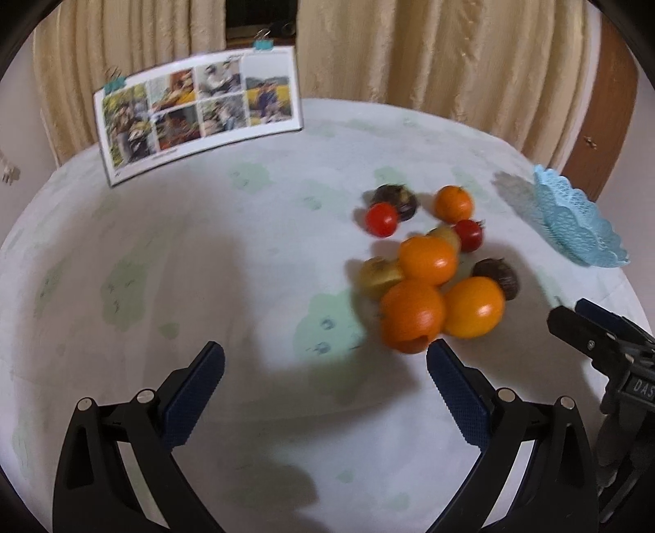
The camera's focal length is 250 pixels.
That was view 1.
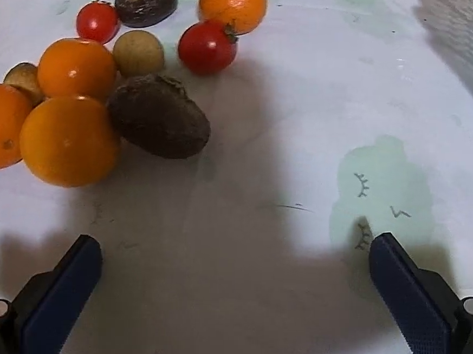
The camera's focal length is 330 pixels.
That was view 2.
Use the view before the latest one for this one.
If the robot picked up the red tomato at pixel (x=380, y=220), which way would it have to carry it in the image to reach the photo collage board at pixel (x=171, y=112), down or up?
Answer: up
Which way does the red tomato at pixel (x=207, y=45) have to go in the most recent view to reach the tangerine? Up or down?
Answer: down
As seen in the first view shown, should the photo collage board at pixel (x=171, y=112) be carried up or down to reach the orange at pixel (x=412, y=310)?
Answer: down
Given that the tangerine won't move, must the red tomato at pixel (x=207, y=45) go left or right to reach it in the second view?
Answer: left
